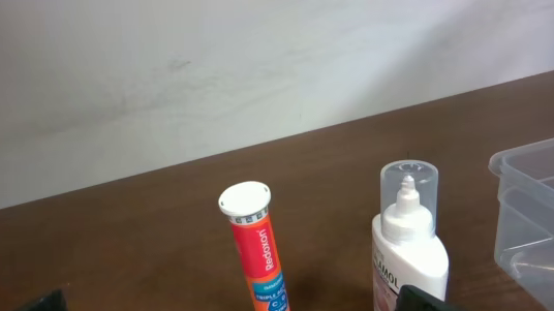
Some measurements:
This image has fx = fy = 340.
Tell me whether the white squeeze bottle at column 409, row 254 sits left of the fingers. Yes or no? no
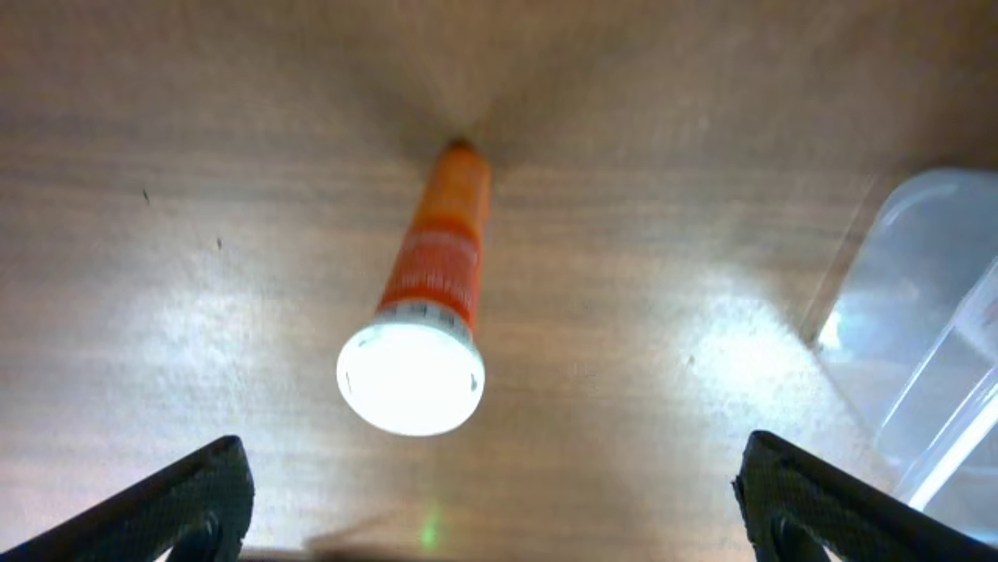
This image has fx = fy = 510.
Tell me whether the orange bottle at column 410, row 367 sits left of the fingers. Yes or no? yes
